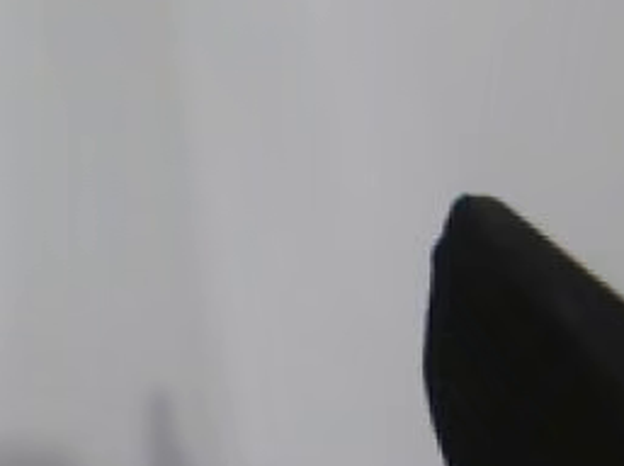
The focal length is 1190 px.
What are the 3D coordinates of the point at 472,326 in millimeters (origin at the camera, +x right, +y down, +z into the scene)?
(14, 8, 113)

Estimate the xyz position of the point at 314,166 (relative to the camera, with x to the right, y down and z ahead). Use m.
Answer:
(0.001, -0.022, 0.404)

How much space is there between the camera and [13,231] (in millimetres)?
374

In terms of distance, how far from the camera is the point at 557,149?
42.1cm

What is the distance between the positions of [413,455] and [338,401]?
0.025 metres

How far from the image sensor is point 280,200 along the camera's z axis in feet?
1.293

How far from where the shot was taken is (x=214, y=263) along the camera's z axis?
1.241 ft

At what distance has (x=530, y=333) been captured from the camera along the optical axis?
101 millimetres

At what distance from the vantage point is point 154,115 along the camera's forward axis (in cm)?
40.5

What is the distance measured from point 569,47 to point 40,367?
22.5cm

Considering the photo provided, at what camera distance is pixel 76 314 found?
362 mm

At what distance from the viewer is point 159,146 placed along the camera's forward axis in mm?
399

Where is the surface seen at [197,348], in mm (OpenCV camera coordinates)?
(-34, 34, 363)

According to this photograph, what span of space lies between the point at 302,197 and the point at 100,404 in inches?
3.77

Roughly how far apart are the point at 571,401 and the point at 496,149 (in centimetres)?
32.8

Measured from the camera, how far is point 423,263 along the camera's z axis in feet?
1.281

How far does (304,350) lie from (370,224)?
0.167ft

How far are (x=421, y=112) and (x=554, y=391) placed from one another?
32.9 cm
